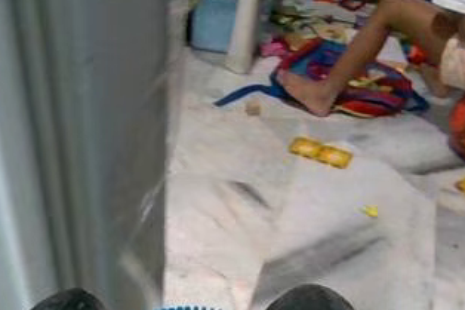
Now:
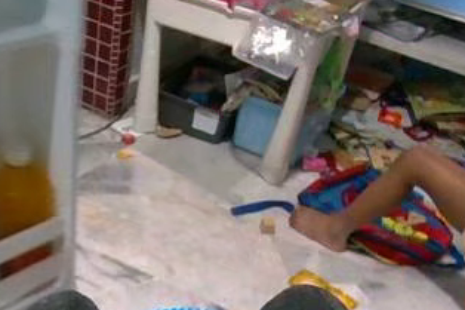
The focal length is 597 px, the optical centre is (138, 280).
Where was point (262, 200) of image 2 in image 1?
[240, 88]
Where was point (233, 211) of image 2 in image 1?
[216, 103]
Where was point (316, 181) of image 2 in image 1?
[280, 63]
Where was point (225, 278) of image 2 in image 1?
[234, 158]
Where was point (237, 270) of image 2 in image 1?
[241, 150]
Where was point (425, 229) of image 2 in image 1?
[387, 82]
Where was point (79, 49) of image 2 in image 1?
out of view
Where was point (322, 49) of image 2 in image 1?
out of view
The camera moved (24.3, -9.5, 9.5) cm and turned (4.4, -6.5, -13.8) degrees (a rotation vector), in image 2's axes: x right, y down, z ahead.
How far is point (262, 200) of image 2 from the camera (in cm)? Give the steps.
Match in image 1: (240, 88)
Lens distortion: small
Corrected for the turn = (240, 88) rotated by (-4.4, 6.5, 13.8) degrees = (346, 170)
Disparity in x = 346 - 262 = 84 px
Pixels from centre = 346 - 138 = 208 px
Depth = (focal length * move right - pixels from centre * move ahead) / disparity = (597 * 24.3 - 208 * 9.5) / 84 = (14507.1 - 1976) / 84 = 12531.1 / 84 = 149.2 cm
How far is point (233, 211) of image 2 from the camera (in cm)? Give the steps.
Match in image 1: (216, 103)
Lens distortion: small
Corrected for the turn = (216, 103) rotated by (-4.4, 6.5, 13.8) degrees = (319, 180)
Disparity in x = 319 - 233 = 86 px
Pixels from centre = 319 - 138 = 181 px
Depth = (focal length * move right - pixels from centre * move ahead) / disparity = (597 * 24.3 - 181 * 9.5) / 86 = (14507.1 - 1719.5) / 86 = 12787.6 / 86 = 148.7 cm
